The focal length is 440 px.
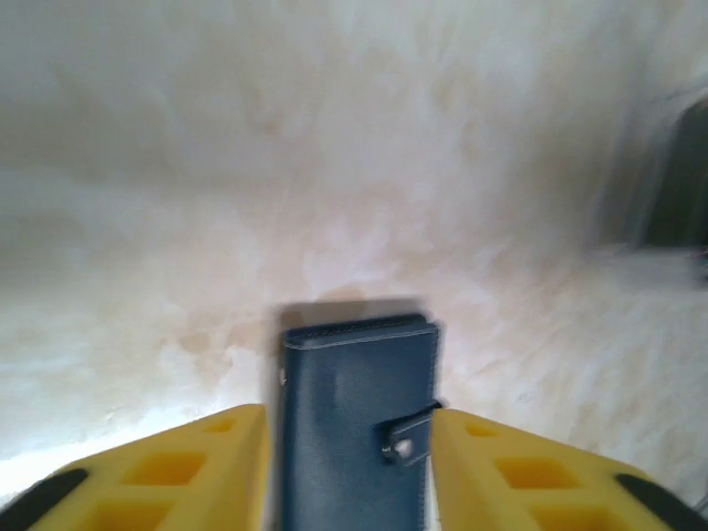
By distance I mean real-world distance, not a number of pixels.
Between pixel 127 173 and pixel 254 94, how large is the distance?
48 mm

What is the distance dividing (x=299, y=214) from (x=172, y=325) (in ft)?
0.19

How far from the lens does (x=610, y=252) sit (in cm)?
30.0

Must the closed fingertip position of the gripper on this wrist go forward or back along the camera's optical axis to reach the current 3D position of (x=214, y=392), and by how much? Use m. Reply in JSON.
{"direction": "forward", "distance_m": 0.058}

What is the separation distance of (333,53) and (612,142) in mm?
214

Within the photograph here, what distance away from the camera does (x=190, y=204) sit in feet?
0.45

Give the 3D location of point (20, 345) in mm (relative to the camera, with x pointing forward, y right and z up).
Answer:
(118, -89, -21)

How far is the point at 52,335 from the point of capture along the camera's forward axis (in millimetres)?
122

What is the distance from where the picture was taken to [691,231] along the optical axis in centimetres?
22.4

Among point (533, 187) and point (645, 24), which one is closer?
point (533, 187)

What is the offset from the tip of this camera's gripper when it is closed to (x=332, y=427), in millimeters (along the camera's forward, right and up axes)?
(71, -6, -26)

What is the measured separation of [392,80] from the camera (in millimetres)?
173

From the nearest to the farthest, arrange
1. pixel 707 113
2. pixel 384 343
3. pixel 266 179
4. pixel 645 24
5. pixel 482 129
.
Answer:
pixel 266 179, pixel 384 343, pixel 482 129, pixel 707 113, pixel 645 24

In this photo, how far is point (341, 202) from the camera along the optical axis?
6.66 inches

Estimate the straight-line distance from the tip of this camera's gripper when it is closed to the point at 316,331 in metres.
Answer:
0.07

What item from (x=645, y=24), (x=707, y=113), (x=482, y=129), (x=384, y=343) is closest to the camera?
(x=384, y=343)

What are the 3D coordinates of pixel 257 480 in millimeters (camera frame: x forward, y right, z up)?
(84, -17, -41)

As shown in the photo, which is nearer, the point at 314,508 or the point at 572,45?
the point at 314,508

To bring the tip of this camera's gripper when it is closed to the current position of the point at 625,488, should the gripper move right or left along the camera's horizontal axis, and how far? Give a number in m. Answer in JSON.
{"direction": "right", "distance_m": 0.038}

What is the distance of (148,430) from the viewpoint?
0.463 ft

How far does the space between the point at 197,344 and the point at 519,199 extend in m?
0.18

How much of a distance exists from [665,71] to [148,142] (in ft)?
1.15

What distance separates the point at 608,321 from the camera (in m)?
0.32

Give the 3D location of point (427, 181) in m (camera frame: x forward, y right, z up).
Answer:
(0.193, 0.036, 0.039)

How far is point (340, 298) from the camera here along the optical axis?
0.577ft

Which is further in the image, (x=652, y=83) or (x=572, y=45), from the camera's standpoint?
(x=652, y=83)

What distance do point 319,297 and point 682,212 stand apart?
20.5 centimetres
